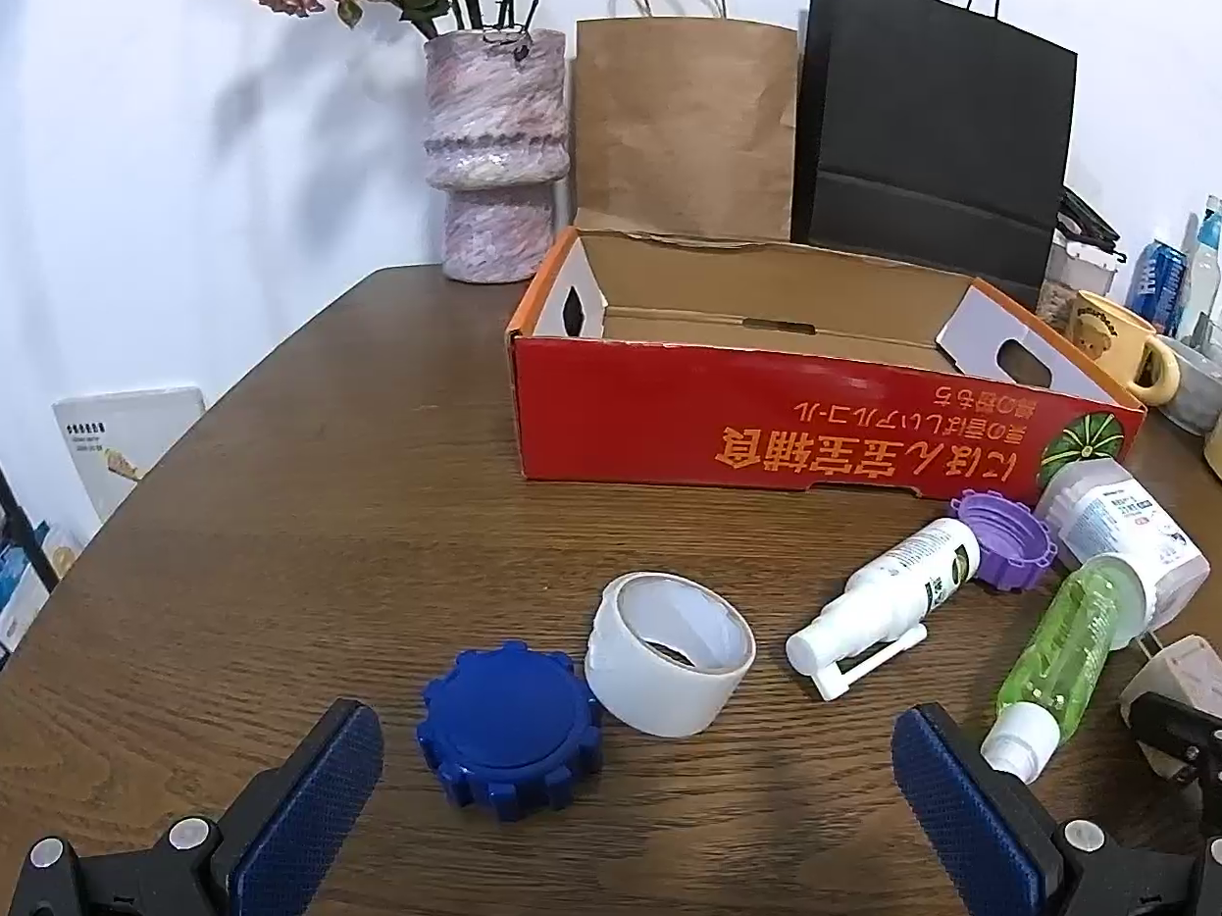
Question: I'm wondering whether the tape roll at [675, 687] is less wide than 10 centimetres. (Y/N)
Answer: Y

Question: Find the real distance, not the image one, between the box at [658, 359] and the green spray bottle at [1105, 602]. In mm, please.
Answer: It's about 201 millimetres.

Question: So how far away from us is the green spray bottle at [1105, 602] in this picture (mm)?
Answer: Roughly 178 millimetres.

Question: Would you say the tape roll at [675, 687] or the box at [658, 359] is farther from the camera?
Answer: The box sits farther back.

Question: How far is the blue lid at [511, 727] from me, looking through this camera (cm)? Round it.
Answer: The camera is 15 centimetres from the blue lid at [511, 727].

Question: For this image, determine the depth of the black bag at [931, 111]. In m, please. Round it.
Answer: Around 0.39 metres.

